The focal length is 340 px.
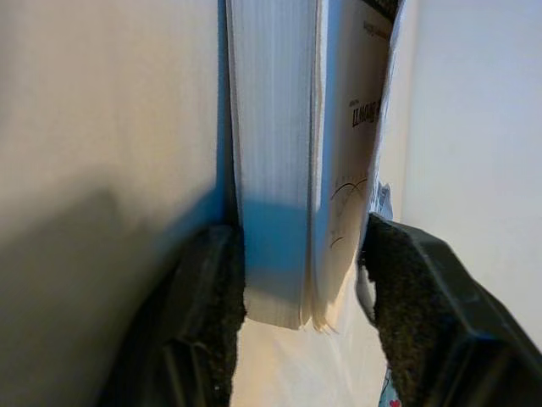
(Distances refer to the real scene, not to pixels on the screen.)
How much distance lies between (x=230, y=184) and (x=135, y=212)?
3.4 centimetres

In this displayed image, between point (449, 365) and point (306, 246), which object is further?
point (306, 246)

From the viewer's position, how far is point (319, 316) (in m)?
0.105

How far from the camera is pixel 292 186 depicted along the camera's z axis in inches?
3.38

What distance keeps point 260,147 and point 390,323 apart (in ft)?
0.168

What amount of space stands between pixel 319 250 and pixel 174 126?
0.049 metres

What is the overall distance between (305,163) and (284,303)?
44 mm

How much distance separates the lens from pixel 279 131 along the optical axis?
0.081m

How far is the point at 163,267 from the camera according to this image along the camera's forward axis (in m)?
0.079

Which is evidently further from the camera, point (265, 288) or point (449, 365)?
point (265, 288)

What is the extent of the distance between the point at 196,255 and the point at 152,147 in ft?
0.079

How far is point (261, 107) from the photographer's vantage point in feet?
0.263

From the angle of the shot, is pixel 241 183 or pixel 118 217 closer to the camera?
pixel 118 217

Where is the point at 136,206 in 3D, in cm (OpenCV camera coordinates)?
(-2.7, 0.1, 7.0)

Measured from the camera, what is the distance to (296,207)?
8.8 cm

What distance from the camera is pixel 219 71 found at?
8.6 centimetres

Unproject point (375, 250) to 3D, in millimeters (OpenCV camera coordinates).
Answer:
(28, 13, 92)

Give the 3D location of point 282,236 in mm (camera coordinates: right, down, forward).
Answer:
(3, 9, 92)

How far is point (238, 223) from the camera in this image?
0.103 m

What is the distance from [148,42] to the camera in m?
0.065
